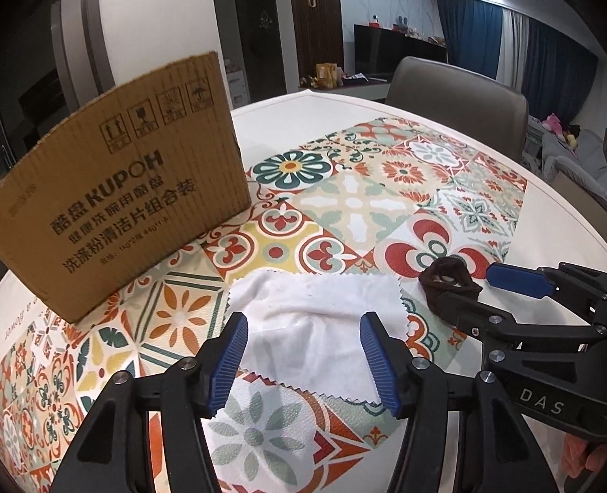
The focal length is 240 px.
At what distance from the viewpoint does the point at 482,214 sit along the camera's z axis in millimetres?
206

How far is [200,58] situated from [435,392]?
0.706ft

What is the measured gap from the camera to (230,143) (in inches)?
6.95

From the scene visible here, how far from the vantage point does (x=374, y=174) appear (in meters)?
0.260

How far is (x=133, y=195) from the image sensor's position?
0.144 metres

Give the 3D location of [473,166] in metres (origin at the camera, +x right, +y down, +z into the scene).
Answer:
(0.245, -0.118, 0.275)

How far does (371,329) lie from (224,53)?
13.553ft

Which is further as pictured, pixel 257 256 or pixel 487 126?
pixel 487 126

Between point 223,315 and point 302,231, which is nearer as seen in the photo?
point 223,315

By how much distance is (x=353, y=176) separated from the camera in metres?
0.258

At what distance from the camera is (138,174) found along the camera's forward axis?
5.46 inches

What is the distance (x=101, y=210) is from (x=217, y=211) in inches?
4.10

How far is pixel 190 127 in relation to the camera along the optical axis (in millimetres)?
146

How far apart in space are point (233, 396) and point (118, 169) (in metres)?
0.167

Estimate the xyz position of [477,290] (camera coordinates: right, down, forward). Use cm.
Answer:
(12.1, 3.0, 13.5)

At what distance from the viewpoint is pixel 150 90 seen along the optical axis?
0.360ft

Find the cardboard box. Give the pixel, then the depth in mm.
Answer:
(120, 208), 142 mm

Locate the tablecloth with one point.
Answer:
(20, 326)

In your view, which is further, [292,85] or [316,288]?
[292,85]
